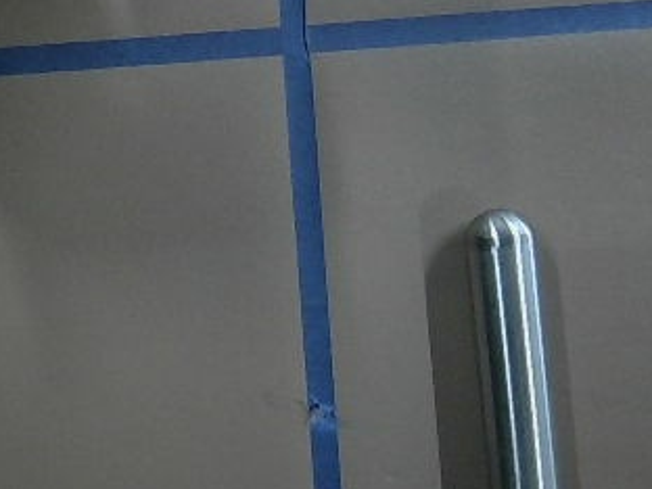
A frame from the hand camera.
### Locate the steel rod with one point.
521,454

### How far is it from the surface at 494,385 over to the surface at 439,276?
About 1.6 in

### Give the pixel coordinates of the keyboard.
Keyboard not visible

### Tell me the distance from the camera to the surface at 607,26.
About 13.8 in

